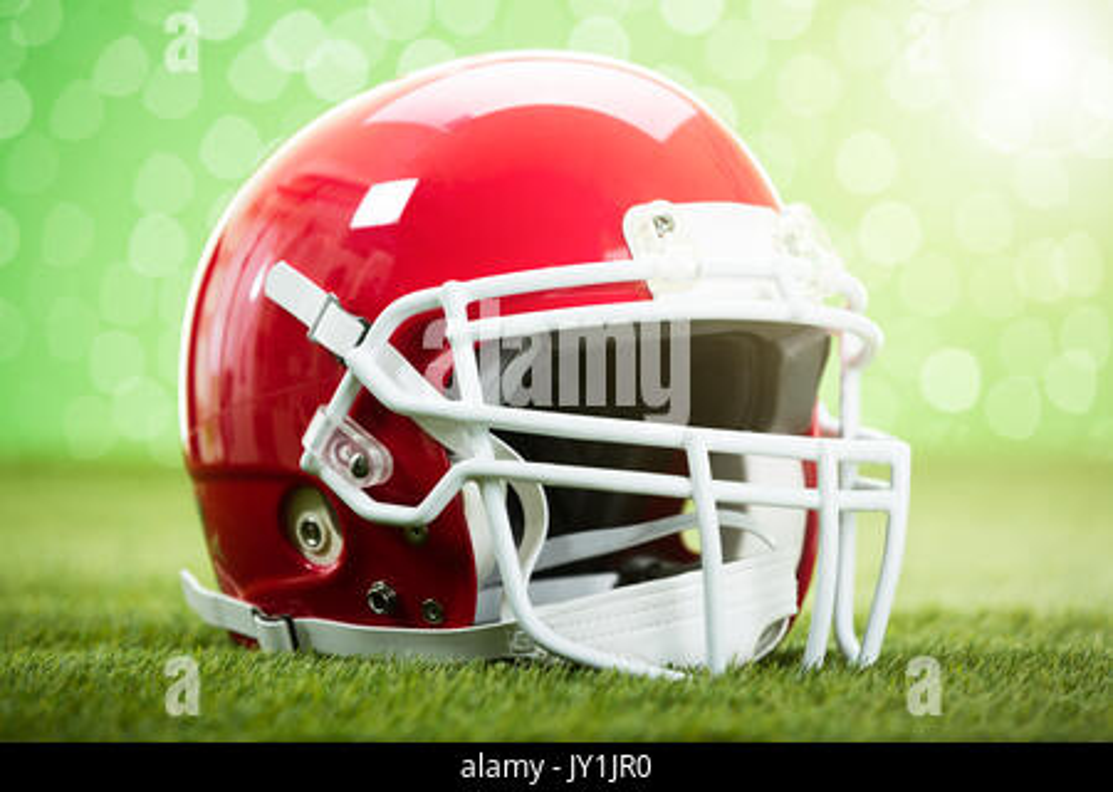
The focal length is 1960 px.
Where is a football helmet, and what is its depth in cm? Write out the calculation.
Position in the image: (528, 384)
Edges: (186, 315), (908, 459)
Apparent span = sqrt((908 - 186)^2 + (459 - 315)^2) = 736 px
Actual span: about 31.5 cm
Depth = focal length * actual span / apparent span = 1960 * 31.5 / 736 = 83.9 cm
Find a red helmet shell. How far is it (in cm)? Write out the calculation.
Position in the image: (453, 223)
Edges: (211, 555), (602, 60)
Apparent span = sqrt((602 - 211)^2 + (555 - 60)^2) = 631 px
Actual span: about 27.3 cm
Depth = focal length * actual span / apparent span = 1960 * 27.3 / 631 = 84.8 cm
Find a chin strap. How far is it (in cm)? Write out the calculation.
Position in the image: (582, 617)
Edges: (206, 622), (795, 607)
Apparent span = sqrt((795 - 206)^2 + (622 - 607)^2) = 589 px
Actual span: about 25.0 cm
Depth = focal length * actual span / apparent span = 1960 * 25.0 / 589 = 83.2 cm
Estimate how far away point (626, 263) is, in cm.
79.7
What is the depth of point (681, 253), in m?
0.812
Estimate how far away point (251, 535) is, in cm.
87.6
